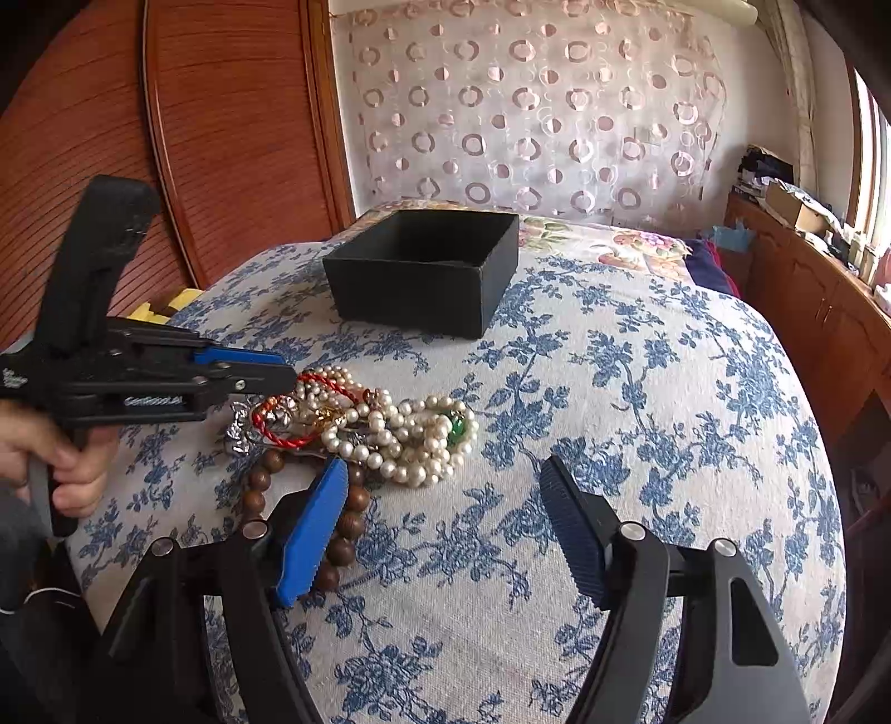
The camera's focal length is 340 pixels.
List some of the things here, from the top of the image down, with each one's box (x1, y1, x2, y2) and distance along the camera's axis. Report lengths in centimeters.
1. black box: [324, 209, 519, 339]; 21.3 cm
2. brown wooden bead bracelet: [241, 448, 370, 591]; 12.8 cm

